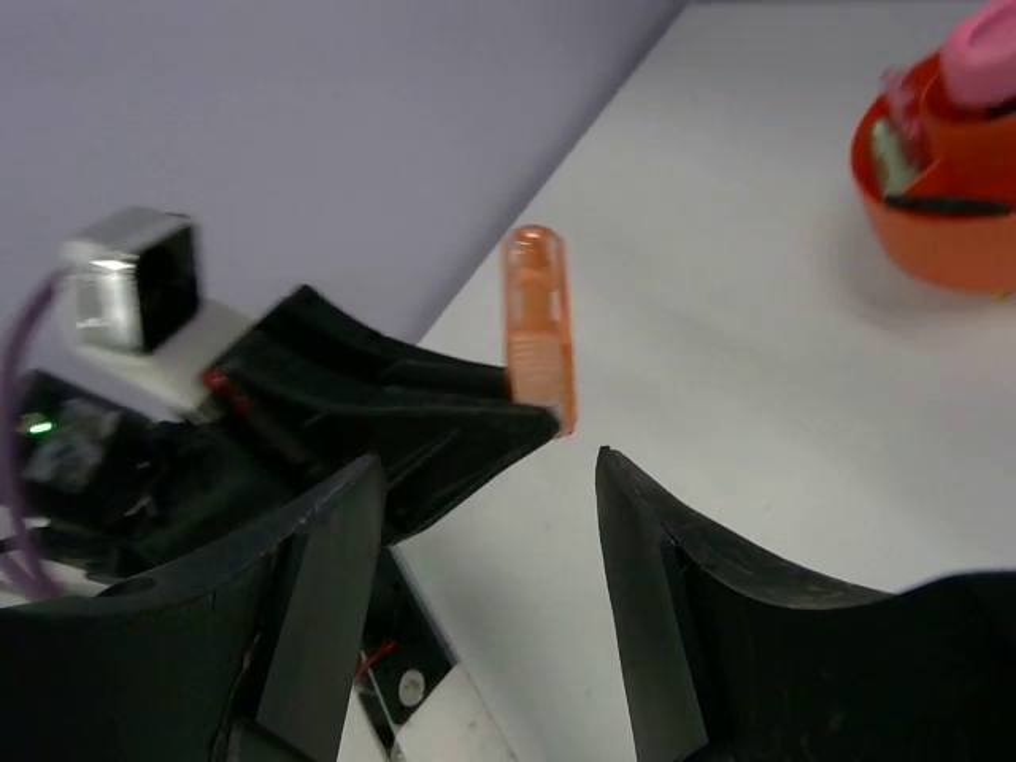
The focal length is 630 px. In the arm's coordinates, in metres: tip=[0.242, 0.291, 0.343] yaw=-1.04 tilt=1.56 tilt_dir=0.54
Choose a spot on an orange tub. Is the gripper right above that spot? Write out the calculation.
Orange tub: pixel (954, 253)
Going straight down, the gripper lands at: (844, 707)
Error right in the image ≈ 0.151 m
Error up in the image ≈ 0.208 m
Image right, in the arm's axes = (cos(yaw), sin(yaw)) = (cos(-1.04), sin(-1.04)) = (0.506, -0.862)
Image up, in the arm's axes = (-sin(yaw), cos(yaw)) = (0.862, 0.506)
Move = error right × image right + error up × image up = 0.151 × (0.506, -0.862) + 0.208 × (0.862, 0.506) = (0.256, -0.025) m
Target = tip + move = (0.242, 0.291) + (0.256, -0.025) = (0.498, 0.266) m
Distance to move = √(0.256² + (-0.025)²) = 0.257 m
Lined up (within 0.02 m)? 0.257 ≥ 0.02, so no
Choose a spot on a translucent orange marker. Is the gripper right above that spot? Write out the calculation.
Translucent orange marker: pixel (537, 310)
Going straight down, the gripper lands at: (844, 707)
Error right in the image ≈ -0.009 m
Error up in the image ≈ 0.092 m
Image right, in the arm's axes = (cos(yaw), sin(yaw)) = (cos(-1.04), sin(-1.04)) = (0.506, -0.862)
Image up, in the arm's axes = (-sin(yaw), cos(yaw)) = (0.862, 0.506)
Move = error right × image right + error up × image up = -0.009 × (0.506, -0.862) + 0.092 × (0.862, 0.506) = (0.075, 0.054) m
Target = tip + move = (0.242, 0.291) + (0.075, 0.054) = (0.317, 0.345) m
Distance to move = √(0.075² + 0.054²) = 0.092 m
Lined up (within 0.02 m)? 0.092 ≥ 0.02, so no
